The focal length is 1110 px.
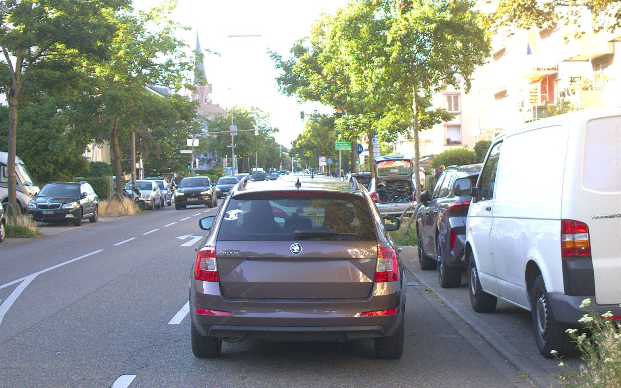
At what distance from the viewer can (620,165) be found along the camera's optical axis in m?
8.07

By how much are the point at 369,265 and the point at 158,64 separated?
38972 mm

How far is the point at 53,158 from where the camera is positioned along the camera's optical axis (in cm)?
5112

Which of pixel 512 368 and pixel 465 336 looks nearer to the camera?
pixel 512 368

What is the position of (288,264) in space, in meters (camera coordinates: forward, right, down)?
(7.85, -0.14, 0.52)

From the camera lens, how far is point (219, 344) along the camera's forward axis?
8733 millimetres

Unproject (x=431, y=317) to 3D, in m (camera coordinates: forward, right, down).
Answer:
(11.87, 1.32, 1.36)

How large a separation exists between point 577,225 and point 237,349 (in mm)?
2690

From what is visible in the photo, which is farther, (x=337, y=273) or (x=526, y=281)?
(x=526, y=281)

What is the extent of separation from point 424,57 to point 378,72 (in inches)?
45.5

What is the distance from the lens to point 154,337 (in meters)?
10.5

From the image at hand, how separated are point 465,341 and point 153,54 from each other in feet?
138

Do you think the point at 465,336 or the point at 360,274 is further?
the point at 465,336

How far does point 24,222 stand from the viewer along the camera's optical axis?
30.1 m

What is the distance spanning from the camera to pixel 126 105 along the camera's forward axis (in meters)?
43.8

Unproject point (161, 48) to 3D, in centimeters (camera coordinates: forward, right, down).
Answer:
(4466, -590, -565)

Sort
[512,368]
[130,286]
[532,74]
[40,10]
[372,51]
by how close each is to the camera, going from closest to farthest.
[512,368] < [130,286] < [372,51] < [40,10] < [532,74]

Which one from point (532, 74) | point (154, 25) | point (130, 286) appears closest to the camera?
point (130, 286)

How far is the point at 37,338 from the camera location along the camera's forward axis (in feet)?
33.7

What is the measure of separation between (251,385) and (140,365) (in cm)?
123

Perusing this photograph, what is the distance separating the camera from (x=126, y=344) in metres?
9.85

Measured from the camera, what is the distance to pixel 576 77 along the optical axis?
58580 mm

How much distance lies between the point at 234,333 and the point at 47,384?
141 centimetres
